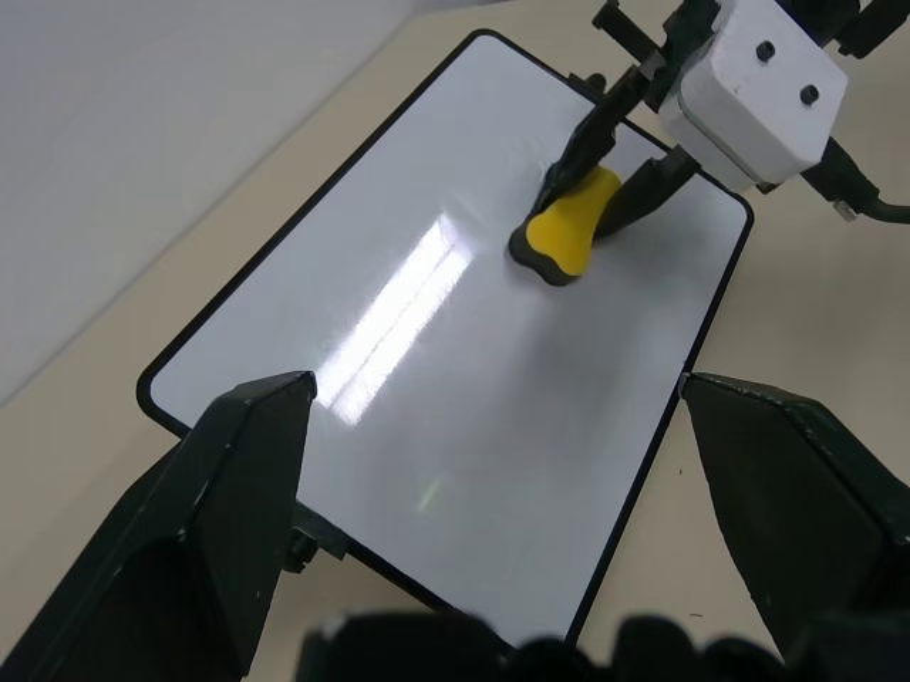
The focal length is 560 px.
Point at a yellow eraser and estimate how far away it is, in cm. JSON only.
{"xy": [569, 235], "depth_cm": 26.8}
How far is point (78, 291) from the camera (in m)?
0.342
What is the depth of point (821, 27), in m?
0.192
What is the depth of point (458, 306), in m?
0.265
